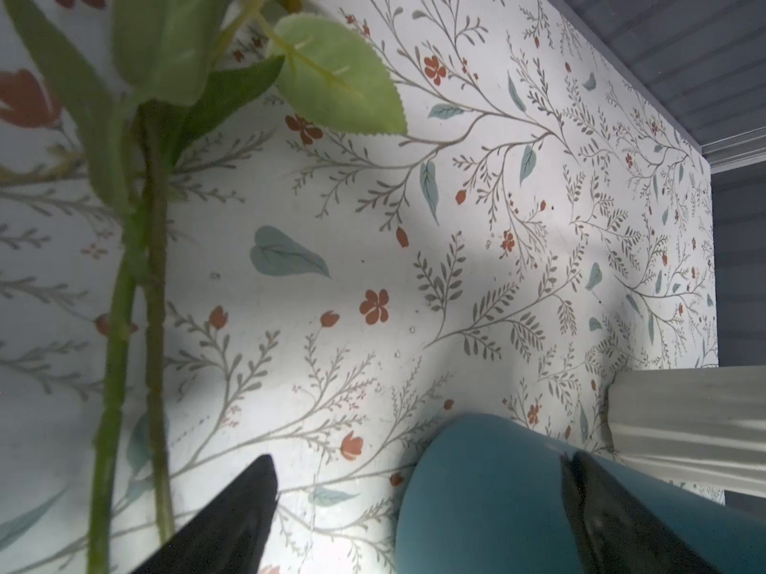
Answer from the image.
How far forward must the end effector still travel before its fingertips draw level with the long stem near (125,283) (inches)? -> Approximately 1.2 in.
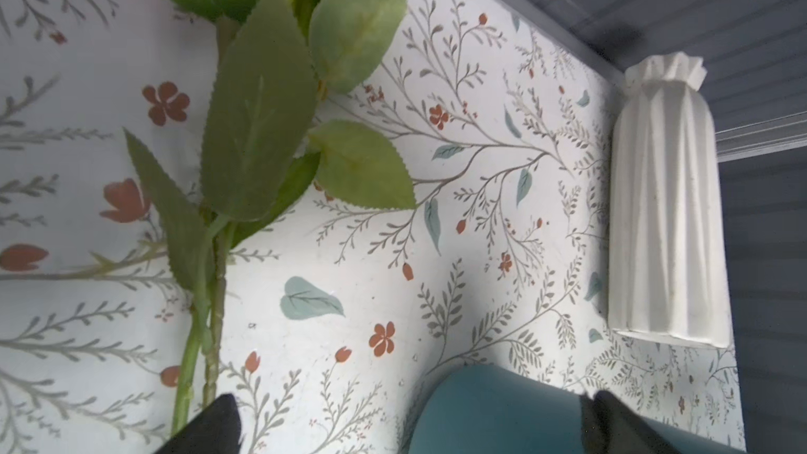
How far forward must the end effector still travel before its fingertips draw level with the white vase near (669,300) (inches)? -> Approximately 5.7 in.
